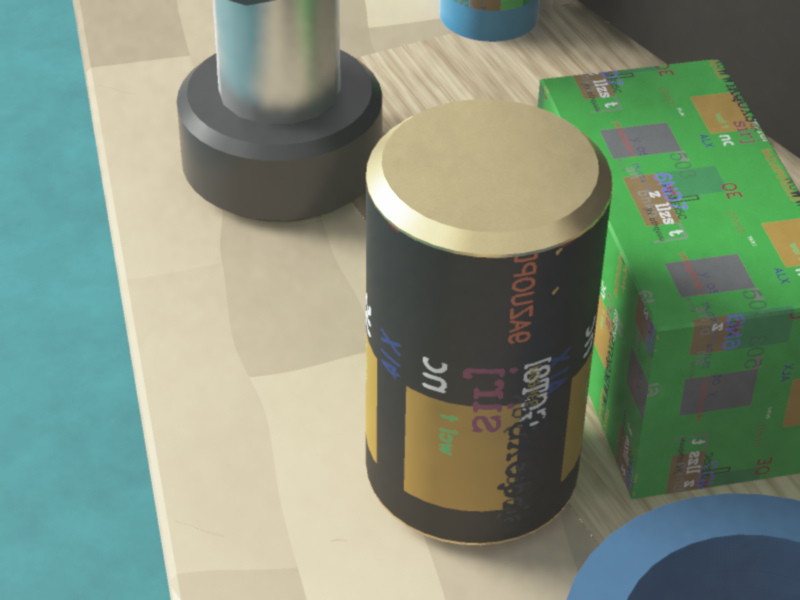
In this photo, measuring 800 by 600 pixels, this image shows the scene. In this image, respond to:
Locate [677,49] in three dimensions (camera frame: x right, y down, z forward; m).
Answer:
(0.109, -0.098, 0.698)

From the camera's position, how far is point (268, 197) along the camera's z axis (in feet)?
2.081

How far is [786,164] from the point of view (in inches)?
26.62

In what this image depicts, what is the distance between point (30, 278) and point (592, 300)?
1306mm

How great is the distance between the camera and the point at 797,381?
528mm

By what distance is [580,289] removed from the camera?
47.6cm

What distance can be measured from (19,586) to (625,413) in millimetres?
1000

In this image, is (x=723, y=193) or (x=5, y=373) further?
(x=5, y=373)

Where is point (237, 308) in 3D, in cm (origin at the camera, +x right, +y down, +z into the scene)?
(-5.6, 0.3, 61.3)

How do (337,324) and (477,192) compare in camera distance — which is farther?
(337,324)

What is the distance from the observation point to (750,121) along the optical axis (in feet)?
1.884

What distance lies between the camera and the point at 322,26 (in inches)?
24.17

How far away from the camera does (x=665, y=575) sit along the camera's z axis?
0.478 metres

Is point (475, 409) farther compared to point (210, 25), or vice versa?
point (210, 25)

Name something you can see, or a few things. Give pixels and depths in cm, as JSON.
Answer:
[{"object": "box", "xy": [691, 279], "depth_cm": 51.7}]

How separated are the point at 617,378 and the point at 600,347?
0.68 inches

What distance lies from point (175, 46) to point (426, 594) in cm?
29.9

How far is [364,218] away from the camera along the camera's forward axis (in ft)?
2.131
